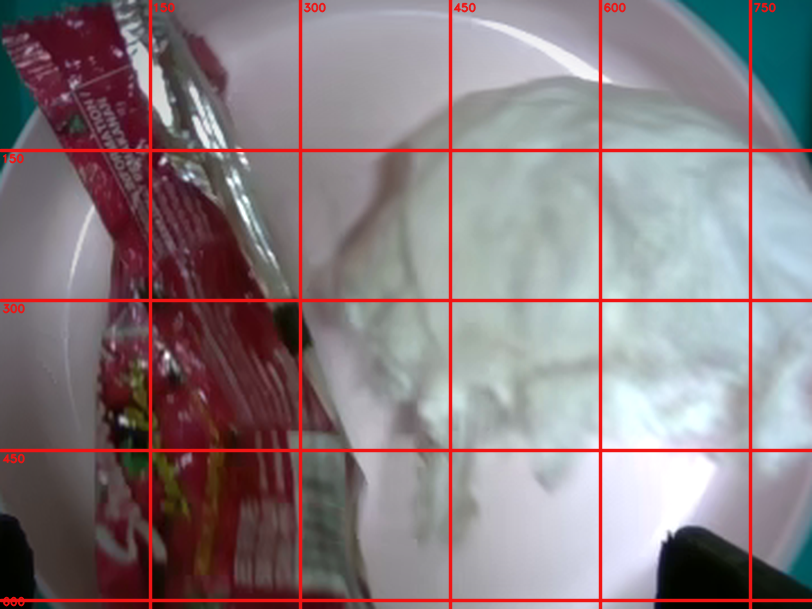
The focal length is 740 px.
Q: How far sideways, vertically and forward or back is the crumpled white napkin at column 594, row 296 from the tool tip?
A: 48 mm right, 11 mm up and 55 mm forward
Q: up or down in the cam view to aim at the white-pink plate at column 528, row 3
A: up
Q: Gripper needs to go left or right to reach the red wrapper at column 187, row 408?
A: left
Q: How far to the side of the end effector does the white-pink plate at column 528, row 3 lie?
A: 40 mm right
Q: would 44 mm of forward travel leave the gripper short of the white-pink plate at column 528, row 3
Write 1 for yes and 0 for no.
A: 1
